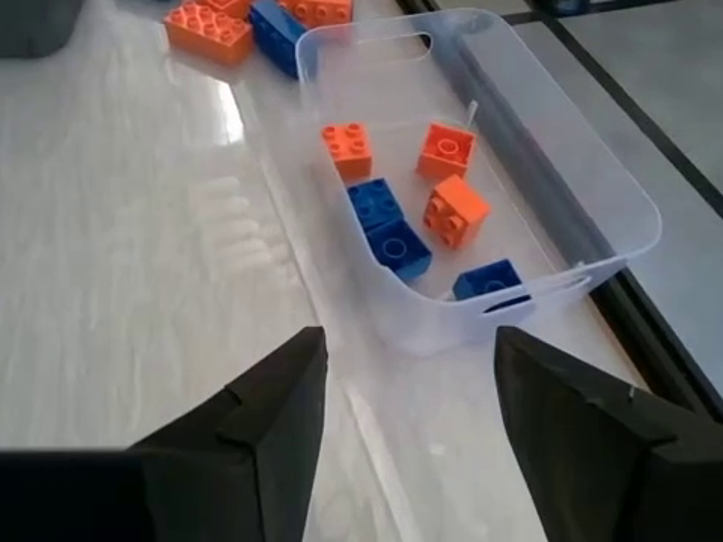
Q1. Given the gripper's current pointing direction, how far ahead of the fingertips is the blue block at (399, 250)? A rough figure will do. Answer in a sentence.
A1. For the fingertips to be even with the blue block at (399, 250), the arm must advance 173mm.

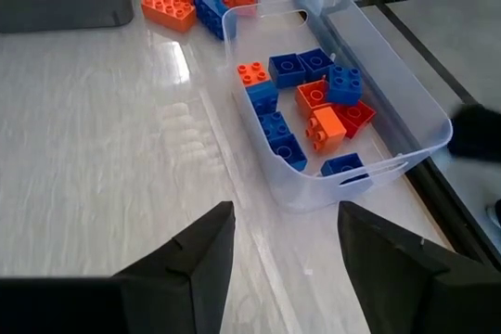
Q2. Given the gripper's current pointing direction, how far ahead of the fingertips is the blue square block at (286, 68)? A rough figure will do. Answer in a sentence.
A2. For the fingertips to be even with the blue square block at (286, 68), the arm must advance 253mm.

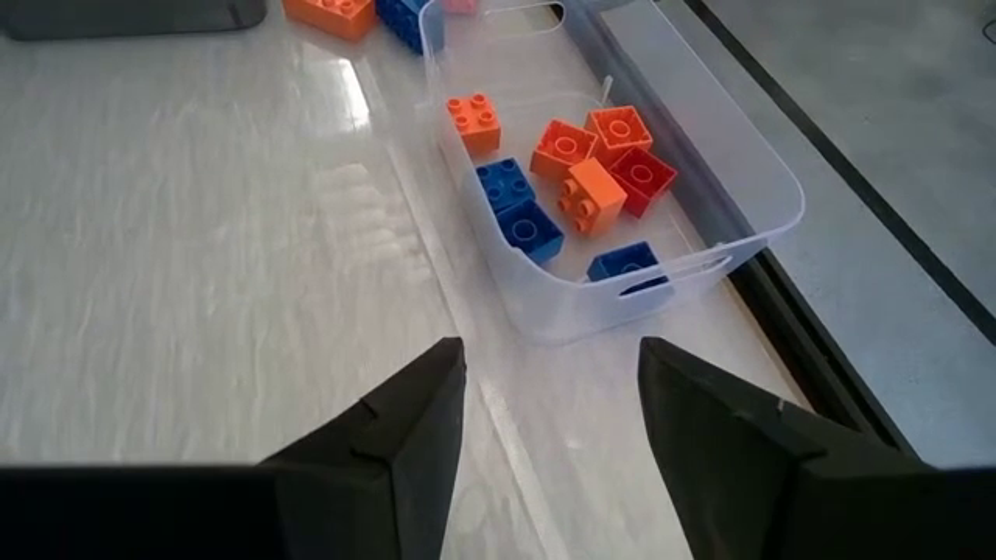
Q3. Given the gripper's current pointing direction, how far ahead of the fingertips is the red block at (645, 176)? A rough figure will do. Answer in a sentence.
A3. For the fingertips to be even with the red block at (645, 176), the arm must advance 219mm.

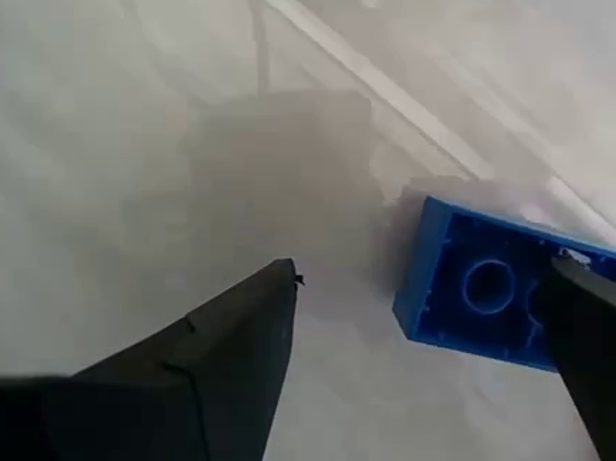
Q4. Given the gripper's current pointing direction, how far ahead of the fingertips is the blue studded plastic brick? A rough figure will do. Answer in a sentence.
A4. For the fingertips to be even with the blue studded plastic brick, the arm must advance 11mm.

